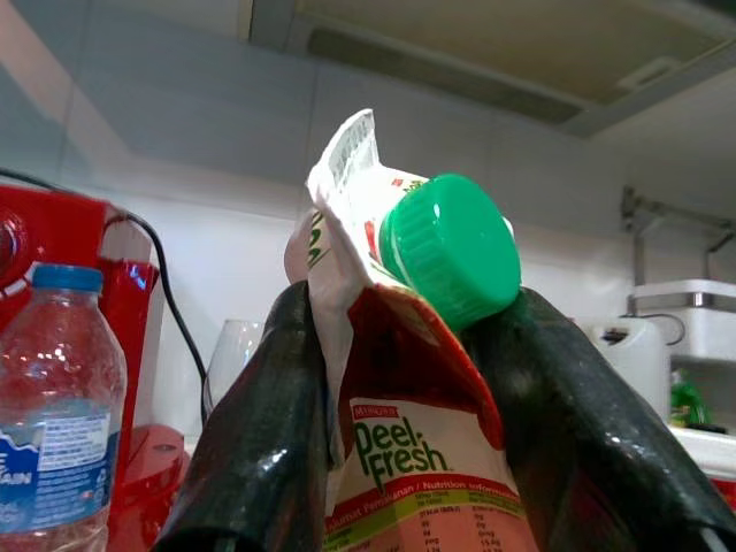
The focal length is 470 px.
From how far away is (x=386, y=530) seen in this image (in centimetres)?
8.9

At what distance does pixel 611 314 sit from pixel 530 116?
1.199ft

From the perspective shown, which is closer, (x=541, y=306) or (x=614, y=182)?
(x=541, y=306)

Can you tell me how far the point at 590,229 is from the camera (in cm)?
79.4

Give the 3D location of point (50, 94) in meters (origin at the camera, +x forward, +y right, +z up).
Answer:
(0.535, -0.366, 0.207)

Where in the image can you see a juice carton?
(401, 380)

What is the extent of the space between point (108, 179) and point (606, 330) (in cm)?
68.4

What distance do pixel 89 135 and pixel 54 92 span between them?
5.9cm

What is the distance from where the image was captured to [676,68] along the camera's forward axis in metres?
0.59

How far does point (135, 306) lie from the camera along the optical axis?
1.275 ft

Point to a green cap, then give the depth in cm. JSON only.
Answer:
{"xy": [450, 247], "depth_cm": 7.0}

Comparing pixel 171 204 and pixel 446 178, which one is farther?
pixel 171 204

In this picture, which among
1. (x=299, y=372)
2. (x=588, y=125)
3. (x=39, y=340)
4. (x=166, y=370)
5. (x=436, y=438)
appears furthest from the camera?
(x=588, y=125)

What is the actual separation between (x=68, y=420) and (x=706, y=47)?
71.4 cm

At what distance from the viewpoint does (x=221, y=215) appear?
0.57m

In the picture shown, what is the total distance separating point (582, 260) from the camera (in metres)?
0.79

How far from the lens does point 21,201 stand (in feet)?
1.11

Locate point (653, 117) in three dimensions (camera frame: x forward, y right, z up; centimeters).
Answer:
(74.3, 46.7, 25.2)

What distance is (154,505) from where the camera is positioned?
0.35m
